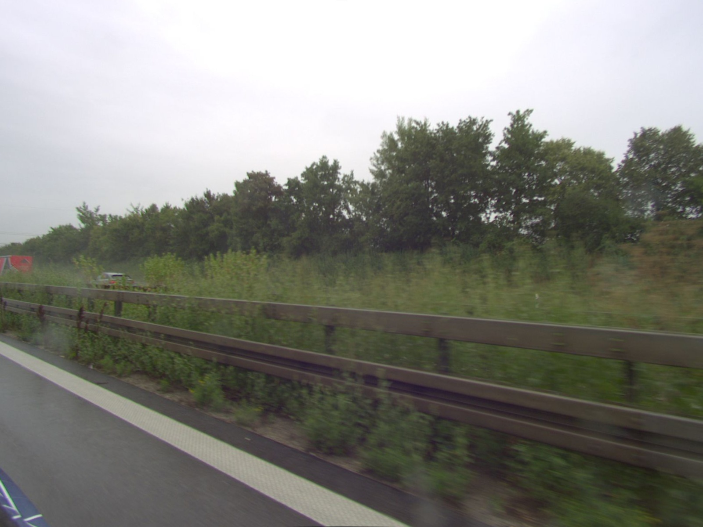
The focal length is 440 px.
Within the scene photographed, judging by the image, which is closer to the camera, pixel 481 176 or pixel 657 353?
pixel 657 353

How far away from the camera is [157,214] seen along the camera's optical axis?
6567 centimetres

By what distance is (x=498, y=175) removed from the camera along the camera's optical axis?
31.8 m

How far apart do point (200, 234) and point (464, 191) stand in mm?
35082

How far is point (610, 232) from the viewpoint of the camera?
26694 millimetres

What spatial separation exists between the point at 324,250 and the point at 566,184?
20791 mm

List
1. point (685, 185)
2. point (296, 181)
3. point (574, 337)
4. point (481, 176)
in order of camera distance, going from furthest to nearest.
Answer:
point (296, 181) → point (481, 176) → point (685, 185) → point (574, 337)

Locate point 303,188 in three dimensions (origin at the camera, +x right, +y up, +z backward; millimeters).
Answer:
(-4956, 7471, -44716)

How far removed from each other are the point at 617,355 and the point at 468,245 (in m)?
30.5

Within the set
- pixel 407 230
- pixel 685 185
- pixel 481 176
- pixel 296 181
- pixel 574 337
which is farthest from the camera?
pixel 296 181

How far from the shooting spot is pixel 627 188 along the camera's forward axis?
89.2 ft

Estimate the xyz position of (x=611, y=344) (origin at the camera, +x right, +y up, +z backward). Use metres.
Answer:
(1.58, -0.48, -2.70)

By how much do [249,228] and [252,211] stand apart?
7592 millimetres

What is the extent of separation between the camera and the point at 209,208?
57.7m

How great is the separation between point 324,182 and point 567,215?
2249 cm

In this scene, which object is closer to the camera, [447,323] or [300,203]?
[447,323]

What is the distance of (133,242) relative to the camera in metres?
66.8

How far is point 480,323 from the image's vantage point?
148 inches

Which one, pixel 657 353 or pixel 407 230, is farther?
pixel 407 230

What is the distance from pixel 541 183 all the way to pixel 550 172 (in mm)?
913

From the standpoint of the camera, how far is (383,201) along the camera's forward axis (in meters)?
37.3

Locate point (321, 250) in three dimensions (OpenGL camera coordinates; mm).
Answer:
(-2811, 1161, -41383)

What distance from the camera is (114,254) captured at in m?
68.6
